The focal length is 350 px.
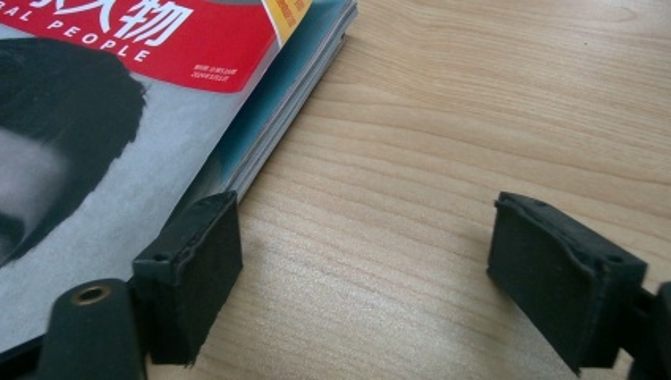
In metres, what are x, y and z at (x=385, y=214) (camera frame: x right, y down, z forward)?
(0.017, 0.008, 0.113)

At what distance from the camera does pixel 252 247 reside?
109 millimetres

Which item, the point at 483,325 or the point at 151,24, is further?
the point at 151,24

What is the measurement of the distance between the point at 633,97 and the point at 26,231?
213 mm

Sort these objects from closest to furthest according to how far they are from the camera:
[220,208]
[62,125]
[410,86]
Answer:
1. [220,208]
2. [62,125]
3. [410,86]

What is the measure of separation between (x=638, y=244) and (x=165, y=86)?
0.556 feet

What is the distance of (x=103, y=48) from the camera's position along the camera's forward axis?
0.141 m

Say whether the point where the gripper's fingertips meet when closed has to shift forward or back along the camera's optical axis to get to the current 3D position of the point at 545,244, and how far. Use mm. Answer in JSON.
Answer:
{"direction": "back", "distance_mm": 43}

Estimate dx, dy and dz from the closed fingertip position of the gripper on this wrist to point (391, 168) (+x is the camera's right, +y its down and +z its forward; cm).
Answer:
(1.1, -1.4, 0.9)

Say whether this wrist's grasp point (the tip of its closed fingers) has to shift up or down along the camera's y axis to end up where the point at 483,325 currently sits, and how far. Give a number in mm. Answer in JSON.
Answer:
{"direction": "down", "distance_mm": 32}

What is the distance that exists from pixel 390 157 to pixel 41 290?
0.346 feet

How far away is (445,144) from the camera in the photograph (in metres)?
0.126

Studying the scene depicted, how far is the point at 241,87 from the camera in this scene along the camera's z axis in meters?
0.122

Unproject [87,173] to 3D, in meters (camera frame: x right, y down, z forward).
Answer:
(-0.079, -0.005, 0.109)

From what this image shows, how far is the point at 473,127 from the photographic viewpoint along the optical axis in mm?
130

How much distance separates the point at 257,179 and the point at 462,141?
0.076m

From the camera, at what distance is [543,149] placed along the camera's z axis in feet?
0.409

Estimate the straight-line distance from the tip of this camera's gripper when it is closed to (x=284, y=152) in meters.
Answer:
0.036

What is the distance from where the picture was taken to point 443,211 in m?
0.113

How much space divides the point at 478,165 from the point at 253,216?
8.0 centimetres

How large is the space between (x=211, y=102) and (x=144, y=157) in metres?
0.029

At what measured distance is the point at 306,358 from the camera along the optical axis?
94 mm

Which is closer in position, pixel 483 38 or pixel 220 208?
pixel 220 208

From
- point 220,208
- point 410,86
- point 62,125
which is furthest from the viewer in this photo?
point 410,86

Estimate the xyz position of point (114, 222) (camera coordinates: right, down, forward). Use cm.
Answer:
(-5.7, 0.9, 8.9)

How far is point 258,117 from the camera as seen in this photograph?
0.117m

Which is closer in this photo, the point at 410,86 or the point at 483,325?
the point at 483,325
